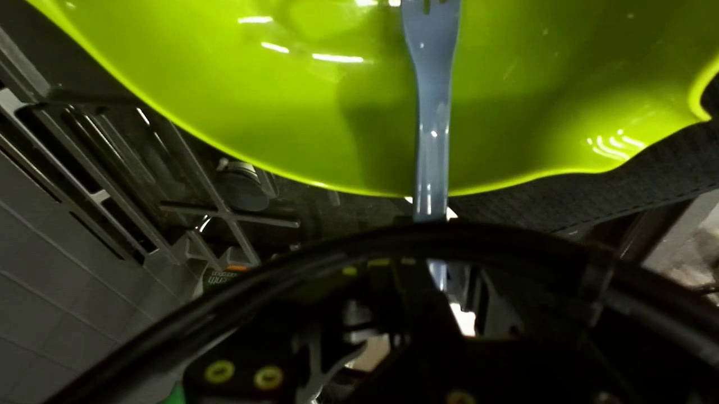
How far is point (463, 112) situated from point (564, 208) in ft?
0.44

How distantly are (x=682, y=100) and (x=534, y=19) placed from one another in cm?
6.2

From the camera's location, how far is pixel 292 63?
0.589 ft

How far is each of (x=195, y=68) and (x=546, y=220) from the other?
228mm

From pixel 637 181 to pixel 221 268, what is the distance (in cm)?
43.3

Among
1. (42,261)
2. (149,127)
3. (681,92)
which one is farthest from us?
(42,261)

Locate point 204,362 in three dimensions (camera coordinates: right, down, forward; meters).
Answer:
(-0.032, 0.033, 0.084)

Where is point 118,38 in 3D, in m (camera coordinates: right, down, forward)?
(-0.082, -0.056, 0.140)

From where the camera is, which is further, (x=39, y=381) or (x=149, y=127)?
(x=39, y=381)

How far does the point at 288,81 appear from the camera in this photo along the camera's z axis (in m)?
0.18

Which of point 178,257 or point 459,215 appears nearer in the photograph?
point 459,215

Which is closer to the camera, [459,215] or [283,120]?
[283,120]

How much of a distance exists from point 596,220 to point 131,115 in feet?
1.11

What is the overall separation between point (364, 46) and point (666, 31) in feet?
0.36

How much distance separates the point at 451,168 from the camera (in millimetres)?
157

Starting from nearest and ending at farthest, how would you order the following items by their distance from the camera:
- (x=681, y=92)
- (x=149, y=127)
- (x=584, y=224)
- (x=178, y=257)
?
(x=681, y=92) < (x=584, y=224) < (x=149, y=127) < (x=178, y=257)

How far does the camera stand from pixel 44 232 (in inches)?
17.30

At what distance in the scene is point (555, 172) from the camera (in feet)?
0.45

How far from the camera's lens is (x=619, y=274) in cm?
10.3

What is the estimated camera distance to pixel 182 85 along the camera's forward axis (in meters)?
0.15

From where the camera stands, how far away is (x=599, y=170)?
131 mm

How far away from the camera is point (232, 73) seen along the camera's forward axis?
168mm

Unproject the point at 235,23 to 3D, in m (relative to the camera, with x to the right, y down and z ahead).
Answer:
(-0.052, -0.074, 0.171)
